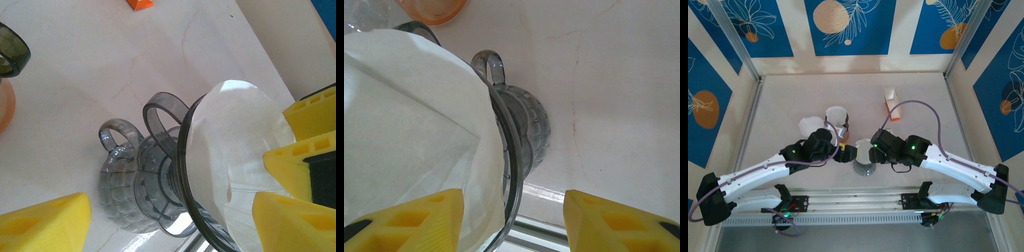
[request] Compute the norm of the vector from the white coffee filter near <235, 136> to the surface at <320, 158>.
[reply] About 51mm.
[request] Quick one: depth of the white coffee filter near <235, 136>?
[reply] About 148mm.
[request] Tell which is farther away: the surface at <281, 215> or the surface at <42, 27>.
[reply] The surface at <42, 27>.
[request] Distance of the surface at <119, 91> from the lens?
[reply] About 295mm.
